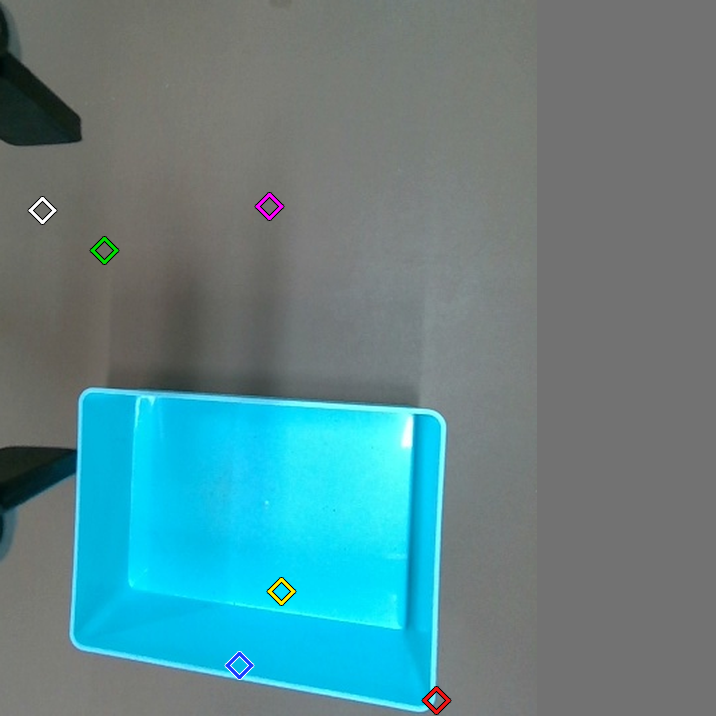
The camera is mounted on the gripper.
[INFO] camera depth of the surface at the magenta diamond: 53.8 cm
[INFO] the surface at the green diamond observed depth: 56.8 cm
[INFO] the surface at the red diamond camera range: 52.3 cm
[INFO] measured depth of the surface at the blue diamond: 45.8 cm
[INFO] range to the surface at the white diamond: 58.0 cm
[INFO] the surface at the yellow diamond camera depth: 54.2 cm
